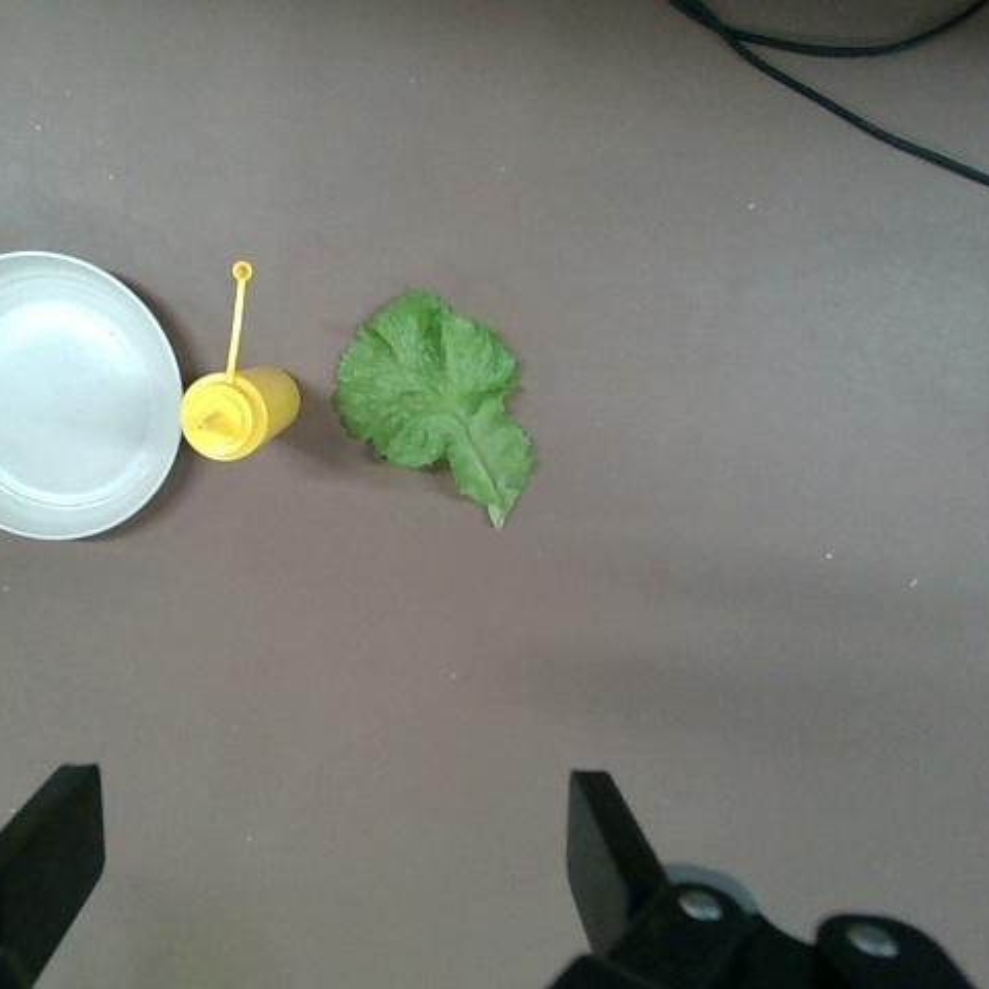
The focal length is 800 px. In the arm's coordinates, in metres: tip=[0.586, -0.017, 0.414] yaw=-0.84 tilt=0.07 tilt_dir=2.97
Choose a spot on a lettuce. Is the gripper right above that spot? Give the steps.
Lettuce: pixel (437, 398)
Where the gripper would land: (403, 490)
Gap right in the picture: about 0.024 m
Gap up in the picture: about 0.066 m
Picture right, in the arm's axes = (cos(yaw), sin(yaw)) = (cos(-0.84), sin(-0.84)) = (0.667, -0.745)
Picture up, in the arm's axes = (-sin(yaw), cos(yaw)) = (0.745, 0.667)
Move = gap right * picture right + gap up * picture up = 0.024 * (0.667, -0.745) + 0.066 * (0.745, 0.667) = (0.065, 0.026) m
Target = tip + move = (0.586, -0.017) + (0.065, 0.026) = (0.651, 0.009) m
Length of the move = sqrt(0.065^2 + 0.026^2) = 0.070 m
Lined up (within 0.02 m)? 0.070 >= 0.02, so no
